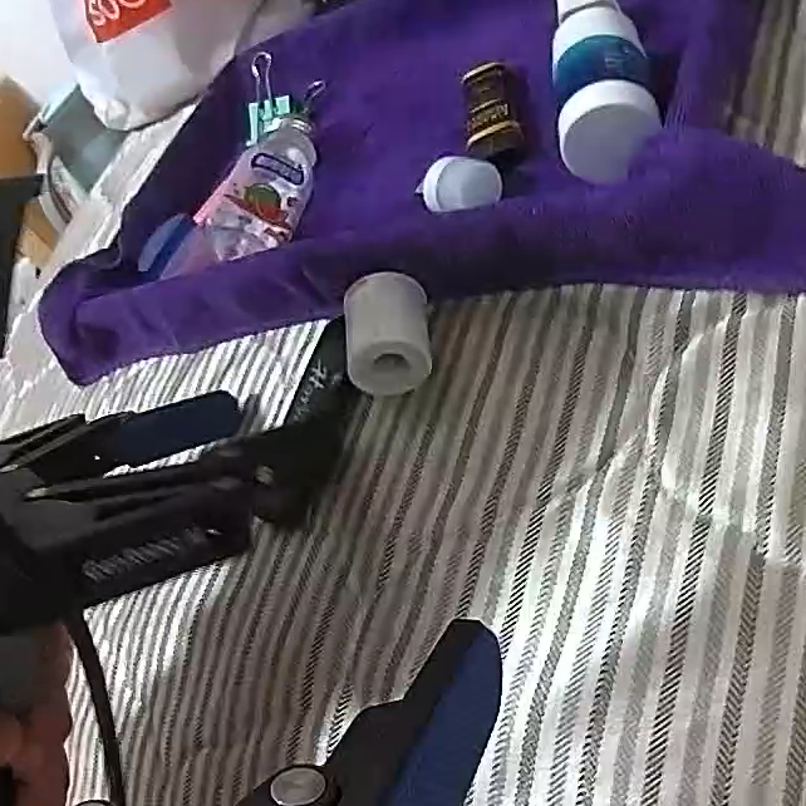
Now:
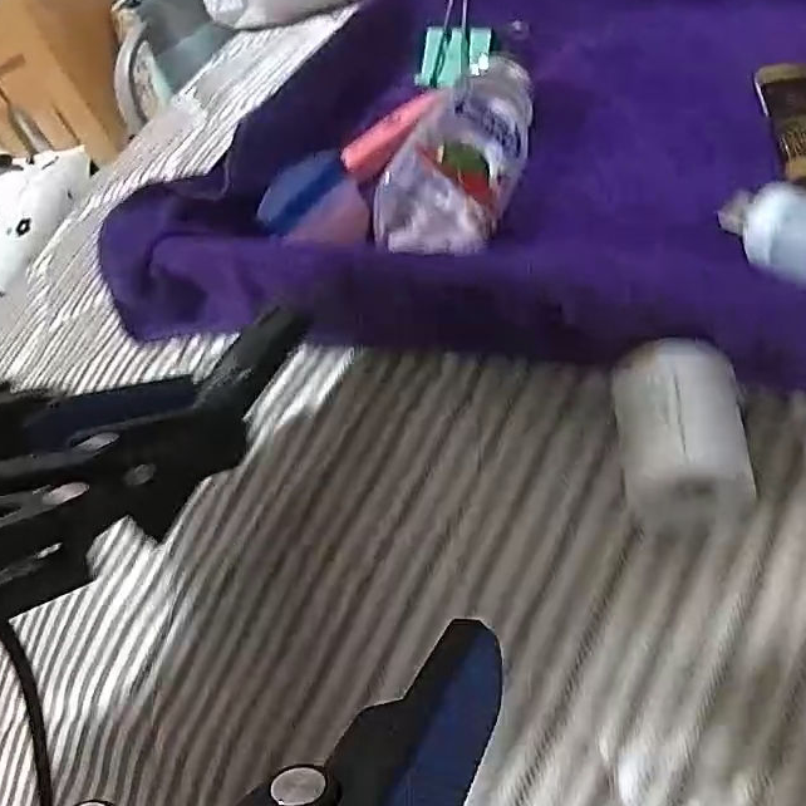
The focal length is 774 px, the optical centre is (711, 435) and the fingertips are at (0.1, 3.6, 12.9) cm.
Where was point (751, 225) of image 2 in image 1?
[426, 184]
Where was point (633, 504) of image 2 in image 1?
[357, 381]
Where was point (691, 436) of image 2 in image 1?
[378, 327]
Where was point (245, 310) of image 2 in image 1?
[144, 339]
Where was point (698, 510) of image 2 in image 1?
[399, 374]
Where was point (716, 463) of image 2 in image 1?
[396, 340]
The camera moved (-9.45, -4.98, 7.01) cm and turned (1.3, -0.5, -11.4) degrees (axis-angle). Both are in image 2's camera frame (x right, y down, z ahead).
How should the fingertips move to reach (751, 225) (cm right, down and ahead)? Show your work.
Match in image 1: (426, 184)
Lens distortion: too large to triangulate
Depth ~ 19.9 cm
Right of the camera = (x - centre x) * depth / focal length = (751 - 711) * 19.9 / 774 = 1.0 cm
Down from the camera = (y - centre y) * depth / focal length = (225 - 435) * 19.9 / 774 = -5.4 cm
From the fingertips = (right, down, depth) - fingertips = (1.0, -5.4, 19.9) - (0.1, 3.6, 12.9) = (0.9, -9.0, 7.0) cm
Between the fingers? no
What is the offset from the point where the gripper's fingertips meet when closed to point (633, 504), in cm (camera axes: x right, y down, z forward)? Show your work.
Match in image 1: (357, 381)
Lens distortion: too large to triangulate
Depth ~ 16.8 cm
Right of the camera = (x - centre x) * depth / focal length = (633 - 711) * 16.8 / 774 = -1.7 cm
Down from the camera = (y - centre y) * depth / focal length = (504 - 435) * 16.8 / 774 = 1.5 cm
From the fingertips = (right, down, depth) - fingertips = (-1.7, 1.5, 16.8) - (0.1, 3.6, 12.9) = (-1.8, -2.1, 3.9) cm
Between the fingers? no
